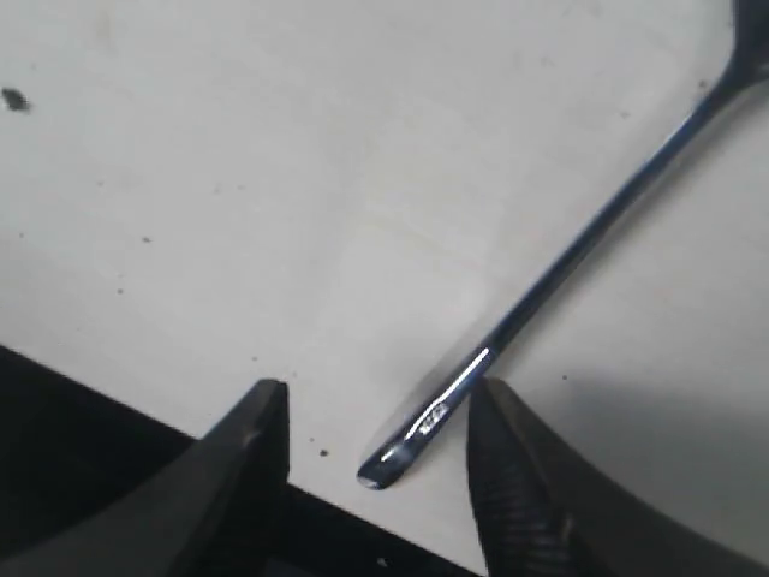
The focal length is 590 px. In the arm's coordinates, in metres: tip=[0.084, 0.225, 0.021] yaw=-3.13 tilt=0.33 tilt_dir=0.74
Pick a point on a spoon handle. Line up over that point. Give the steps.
Spoon handle: pixel (529, 307)
Going straight down, the gripper lands at: (411, 328)
Error right in the picture ≈ 0.026 m
Error up in the picture ≈ 0.013 m
Picture right, in the arm's axes = (cos(yaw), sin(yaw)) = (cos(-3.13), sin(-3.13)) = (-1.000, -0.012)
Picture up, in the arm's axes = (-sin(yaw), cos(yaw)) = (0.012, -1.000)
Move = error right · picture right + error up · picture up = 0.026 · (-1.000, -0.012) + 0.013 · (0.012, -1.000) = (-0.026, -0.013) m
New position = tip + move = (0.084, 0.225) + (-0.026, -0.013) = (0.058, 0.212) m
Distance to move = √((-0.026)² + (-0.013)²) = 0.029 m
Already lined up (within 0.02 m)? 0.029 ≥ 0.02, so no
